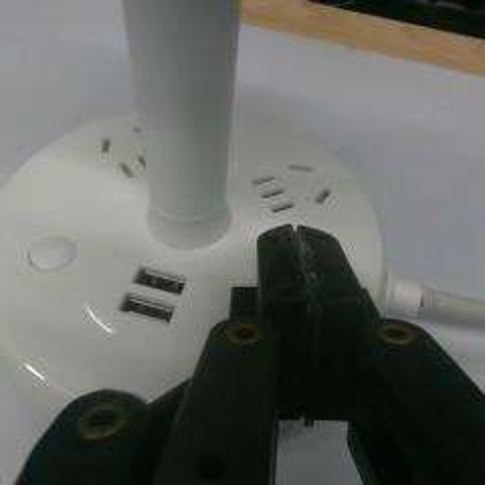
<question>How wide does the hand have to open to take the round push button?</question>
<answer>1.2 centimeters.</answer>
